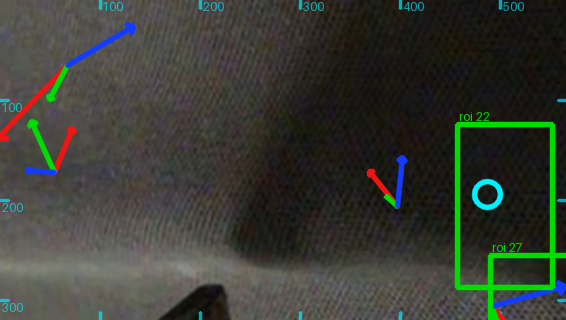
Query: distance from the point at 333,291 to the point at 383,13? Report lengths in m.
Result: approximately 0.046 metres
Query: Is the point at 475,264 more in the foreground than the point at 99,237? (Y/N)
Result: Y
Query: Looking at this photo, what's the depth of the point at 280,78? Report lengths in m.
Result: approximately 0.100 metres
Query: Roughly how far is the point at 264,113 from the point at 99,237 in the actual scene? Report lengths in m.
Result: approximately 0.045 metres
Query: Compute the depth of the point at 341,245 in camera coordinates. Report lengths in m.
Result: approximately 0.107 metres
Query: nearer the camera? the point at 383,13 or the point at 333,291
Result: the point at 383,13
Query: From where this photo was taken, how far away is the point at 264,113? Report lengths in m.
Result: approximately 0.104 metres
